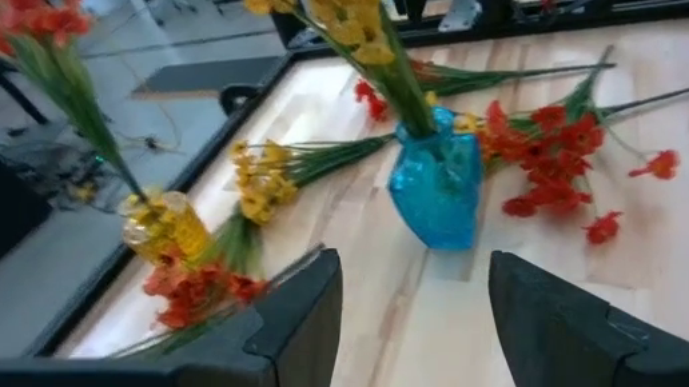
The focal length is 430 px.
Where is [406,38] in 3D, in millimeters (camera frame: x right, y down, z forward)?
(104, -257, 708)

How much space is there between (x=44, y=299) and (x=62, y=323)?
1934mm

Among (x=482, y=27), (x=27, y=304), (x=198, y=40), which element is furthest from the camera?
(x=198, y=40)

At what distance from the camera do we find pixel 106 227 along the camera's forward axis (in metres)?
2.325

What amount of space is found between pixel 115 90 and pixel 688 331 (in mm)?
4257

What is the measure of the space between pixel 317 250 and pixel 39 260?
243.0 cm

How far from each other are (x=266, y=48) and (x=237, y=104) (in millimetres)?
2876

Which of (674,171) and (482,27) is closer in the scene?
(674,171)

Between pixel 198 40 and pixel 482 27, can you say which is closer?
pixel 482 27

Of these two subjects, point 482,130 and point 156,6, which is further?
point 156,6

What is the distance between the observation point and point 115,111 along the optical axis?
3.454 meters

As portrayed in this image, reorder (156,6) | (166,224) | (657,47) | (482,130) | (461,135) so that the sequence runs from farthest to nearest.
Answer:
1. (156,6)
2. (657,47)
3. (166,224)
4. (482,130)
5. (461,135)

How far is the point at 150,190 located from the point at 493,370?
367 mm

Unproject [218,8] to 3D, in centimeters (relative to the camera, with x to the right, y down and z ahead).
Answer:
(-132.3, -195.5, 466.4)

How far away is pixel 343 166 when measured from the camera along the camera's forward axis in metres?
0.538

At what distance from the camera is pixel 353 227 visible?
45.8 centimetres

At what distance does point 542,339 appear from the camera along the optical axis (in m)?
0.076

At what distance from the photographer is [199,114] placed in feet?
9.648

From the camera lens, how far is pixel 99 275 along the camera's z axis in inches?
20.39

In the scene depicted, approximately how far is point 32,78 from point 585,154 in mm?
503

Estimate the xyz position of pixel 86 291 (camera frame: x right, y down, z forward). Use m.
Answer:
(-0.289, 0.110, 0.506)

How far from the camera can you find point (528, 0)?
662 mm

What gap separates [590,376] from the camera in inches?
2.42
